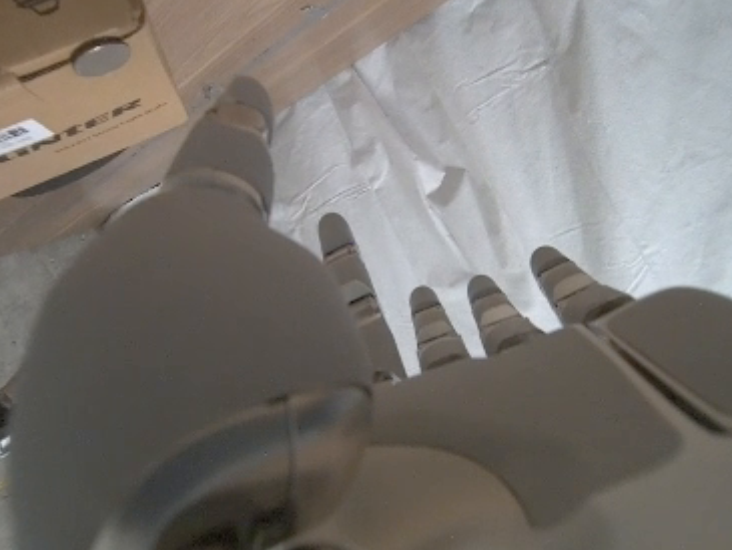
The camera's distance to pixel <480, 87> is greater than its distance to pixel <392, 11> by 0.114 metres.
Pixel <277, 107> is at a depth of 0.695 metres.
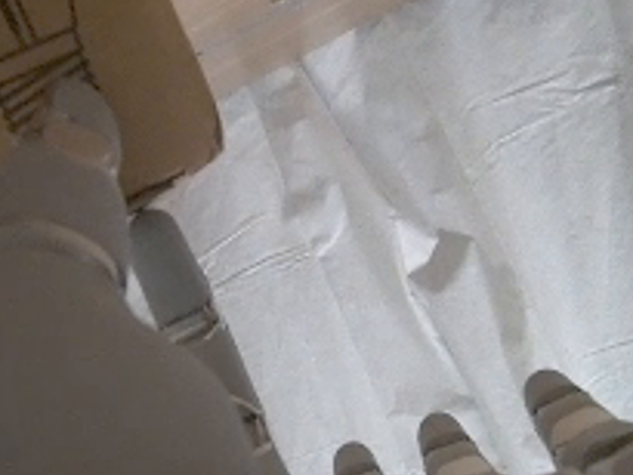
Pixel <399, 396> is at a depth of 0.747 metres.
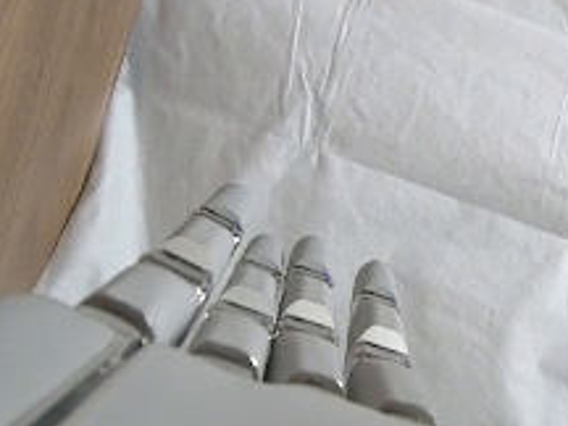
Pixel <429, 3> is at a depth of 0.567 metres.
